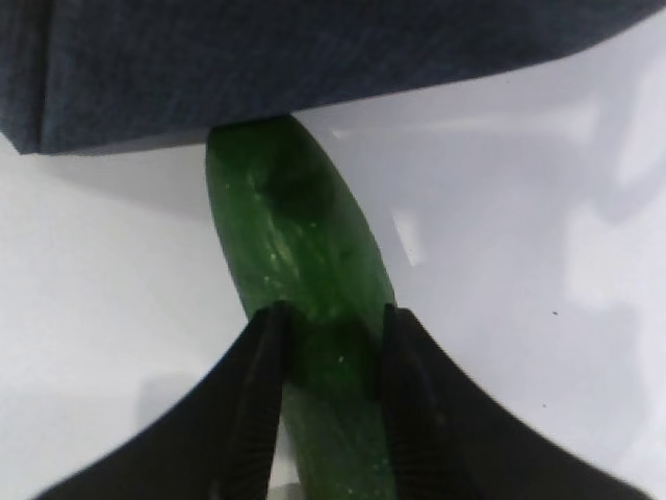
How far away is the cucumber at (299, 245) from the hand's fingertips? 25 millimeters.
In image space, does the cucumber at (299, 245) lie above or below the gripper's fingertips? Above.
